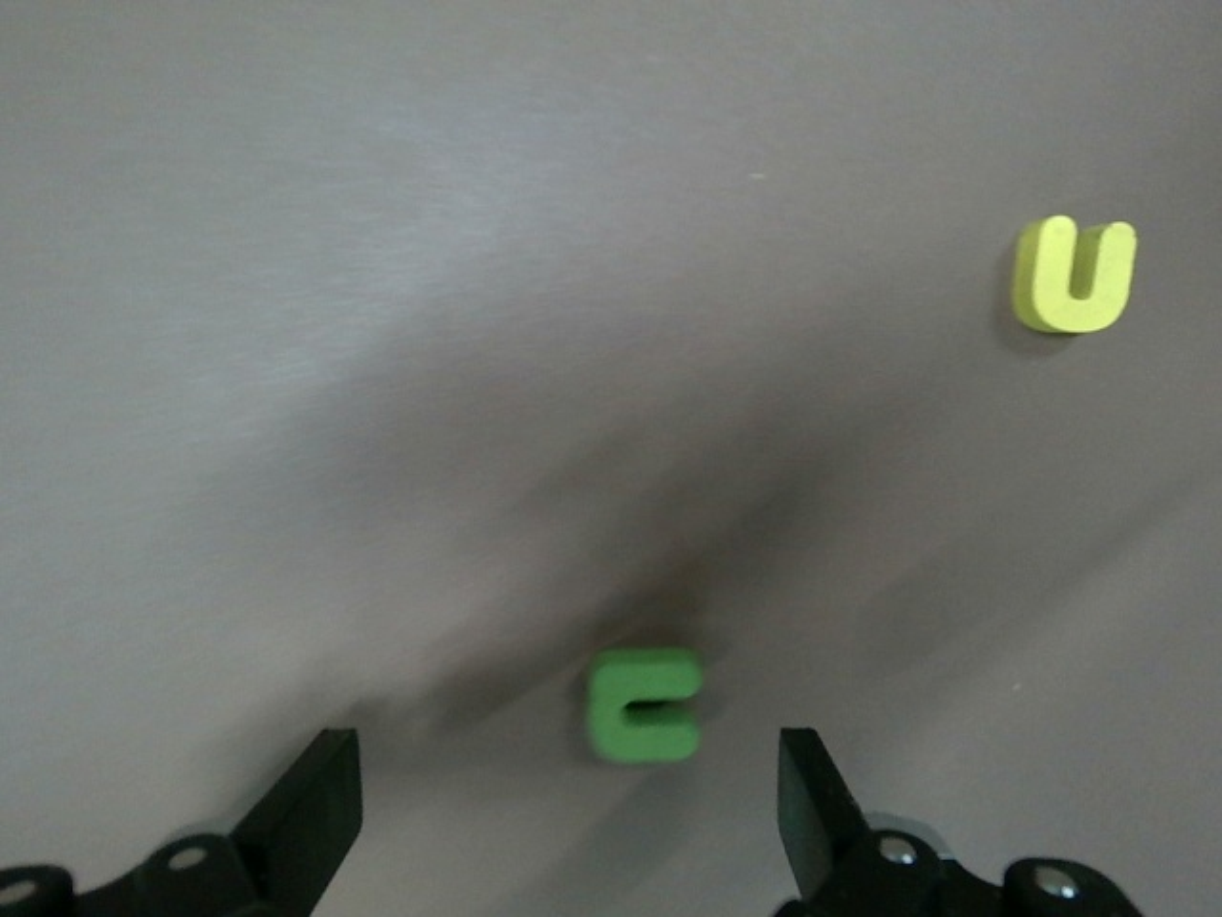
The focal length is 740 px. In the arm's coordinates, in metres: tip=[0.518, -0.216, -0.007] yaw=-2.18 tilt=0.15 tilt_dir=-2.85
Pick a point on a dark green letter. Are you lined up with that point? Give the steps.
Dark green letter: at (646, 705)
Going straight down, the gripper lands at: (569, 741)
Error right in the picture ≈ 0.017 m
Error up in the picture ≈ 0.008 m
Picture right, in the arm's axes = (cos(yaw), sin(yaw)) = (cos(-2.18), sin(-2.18)) = (-0.572, -0.820)
Picture up, in the arm's axes = (-sin(yaw), cos(yaw)) = (0.820, -0.572)
Move = error right × picture right + error up × picture up = 0.017 × (-0.572, -0.820) + 0.008 × (0.820, -0.572) = (-0.003, -0.019) m
Goal = tip + move = (0.518, -0.216) + (-0.003, -0.019) = (0.515, -0.235) m
Distance to move = √((-0.003)² + (-0.019)²) = 0.019 m
Lined up (within 0.02 m)? 0.019 < 0.02, so yes
